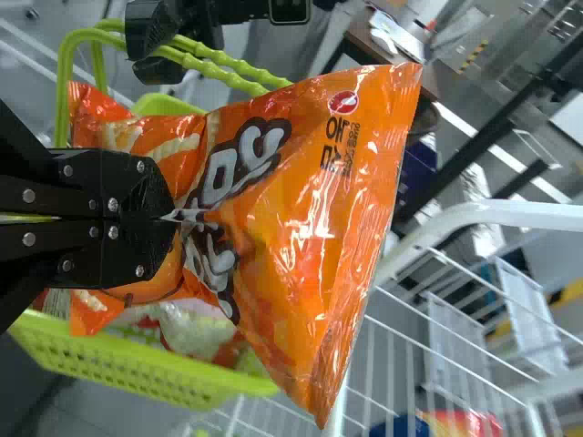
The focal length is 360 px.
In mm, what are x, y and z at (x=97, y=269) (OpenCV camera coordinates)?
(-71, 19, 127)

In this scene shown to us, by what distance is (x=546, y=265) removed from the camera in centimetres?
183.4

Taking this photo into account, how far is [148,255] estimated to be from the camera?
15.3cm

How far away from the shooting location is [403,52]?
3.947 feet

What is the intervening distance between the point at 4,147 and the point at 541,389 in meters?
0.52

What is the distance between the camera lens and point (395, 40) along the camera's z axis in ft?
3.95

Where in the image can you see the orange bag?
(301,210)

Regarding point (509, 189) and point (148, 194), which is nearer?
point (148, 194)

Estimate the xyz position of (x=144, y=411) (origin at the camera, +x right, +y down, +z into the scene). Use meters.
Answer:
(-0.434, 0.562, 1.022)

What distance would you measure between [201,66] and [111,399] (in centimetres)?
107.1

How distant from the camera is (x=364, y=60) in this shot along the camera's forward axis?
41.96 inches

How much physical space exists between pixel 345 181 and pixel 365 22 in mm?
1203

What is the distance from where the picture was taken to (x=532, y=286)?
1680 millimetres

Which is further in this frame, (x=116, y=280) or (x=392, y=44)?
(x=392, y=44)

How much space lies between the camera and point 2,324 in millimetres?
97

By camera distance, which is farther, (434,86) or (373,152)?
(434,86)

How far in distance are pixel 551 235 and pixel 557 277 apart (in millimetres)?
249

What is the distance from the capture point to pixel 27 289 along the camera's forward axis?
0.10m
